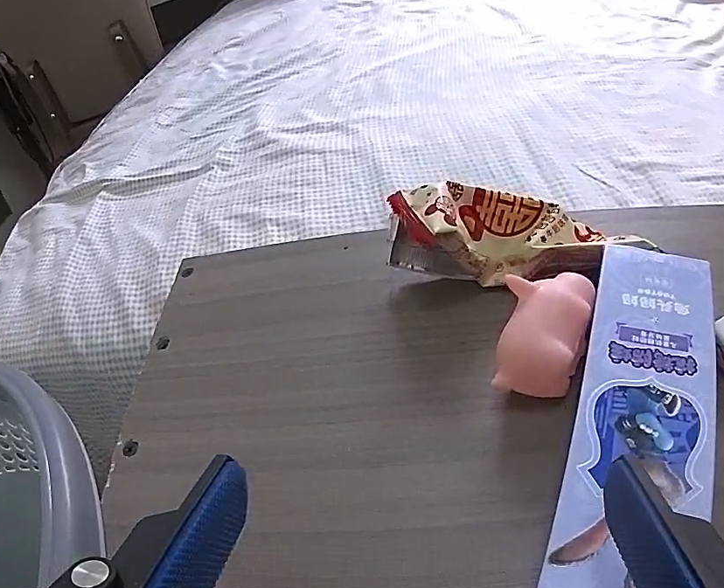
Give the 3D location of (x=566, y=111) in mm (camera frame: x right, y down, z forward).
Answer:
(204, -192, 503)

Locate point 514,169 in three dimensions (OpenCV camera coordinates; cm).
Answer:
(12.9, -10.9, 44.1)

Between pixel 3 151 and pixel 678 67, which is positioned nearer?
pixel 678 67

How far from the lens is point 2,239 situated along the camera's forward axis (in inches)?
54.92

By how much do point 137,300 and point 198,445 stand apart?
0.864 feet

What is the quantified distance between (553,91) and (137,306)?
0.472 m

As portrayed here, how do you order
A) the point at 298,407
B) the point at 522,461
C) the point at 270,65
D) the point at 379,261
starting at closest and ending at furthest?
1. the point at 522,461
2. the point at 298,407
3. the point at 379,261
4. the point at 270,65

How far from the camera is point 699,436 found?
126 millimetres

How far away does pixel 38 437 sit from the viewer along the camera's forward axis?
0.192 m

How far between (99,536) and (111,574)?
0.132m

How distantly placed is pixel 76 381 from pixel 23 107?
3.787 feet

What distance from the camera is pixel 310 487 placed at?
178 millimetres

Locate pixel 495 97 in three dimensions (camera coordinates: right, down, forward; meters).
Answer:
(0.140, -0.217, 0.548)

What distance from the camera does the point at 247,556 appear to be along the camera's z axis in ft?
0.538

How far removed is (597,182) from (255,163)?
0.330m

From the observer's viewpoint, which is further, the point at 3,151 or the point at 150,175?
the point at 3,151

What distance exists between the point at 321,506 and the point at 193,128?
0.589 meters

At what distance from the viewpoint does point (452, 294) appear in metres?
0.228

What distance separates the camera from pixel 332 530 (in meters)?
0.165

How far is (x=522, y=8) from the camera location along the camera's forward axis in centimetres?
79.0

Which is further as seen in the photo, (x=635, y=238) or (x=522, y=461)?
(x=635, y=238)

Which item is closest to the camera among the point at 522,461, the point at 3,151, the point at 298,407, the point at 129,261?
the point at 522,461

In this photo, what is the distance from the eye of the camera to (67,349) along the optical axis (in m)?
0.418
